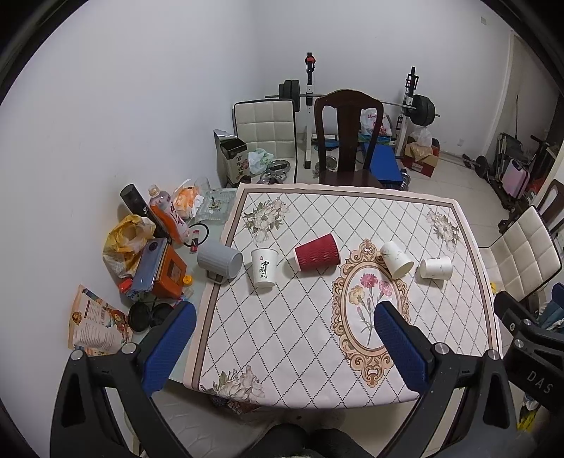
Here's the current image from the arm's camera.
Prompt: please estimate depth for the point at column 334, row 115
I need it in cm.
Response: 205.9

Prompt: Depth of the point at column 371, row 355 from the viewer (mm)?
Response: 431

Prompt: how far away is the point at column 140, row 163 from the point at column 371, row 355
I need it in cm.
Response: 87.2

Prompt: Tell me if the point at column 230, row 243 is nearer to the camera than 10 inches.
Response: No

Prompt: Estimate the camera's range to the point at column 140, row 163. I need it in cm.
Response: 56.9

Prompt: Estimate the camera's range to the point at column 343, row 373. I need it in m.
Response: 0.414

